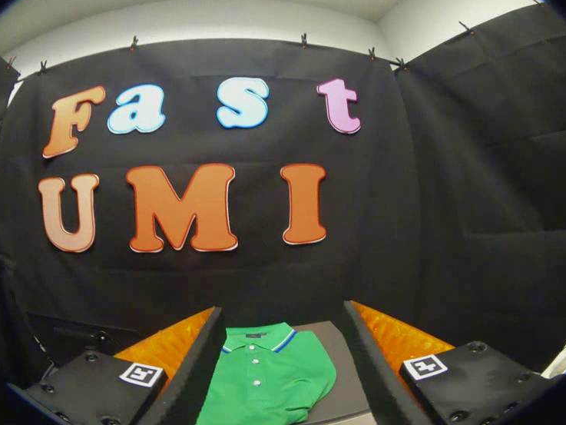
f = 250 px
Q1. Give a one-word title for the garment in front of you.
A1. Polo

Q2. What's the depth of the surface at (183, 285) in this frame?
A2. 81.6 cm.

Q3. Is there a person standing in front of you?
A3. No, nobody is visible.

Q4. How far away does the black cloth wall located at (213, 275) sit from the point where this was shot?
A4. 84.1 cm.

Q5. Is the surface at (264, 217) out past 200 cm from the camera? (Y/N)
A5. N.

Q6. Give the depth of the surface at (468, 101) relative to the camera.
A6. 73.6 cm.

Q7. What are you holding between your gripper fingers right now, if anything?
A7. I don't appear to be gripping anything; my fingers are open.

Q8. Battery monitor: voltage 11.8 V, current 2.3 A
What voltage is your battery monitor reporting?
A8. My battery monitor is reporting 11.8 V.

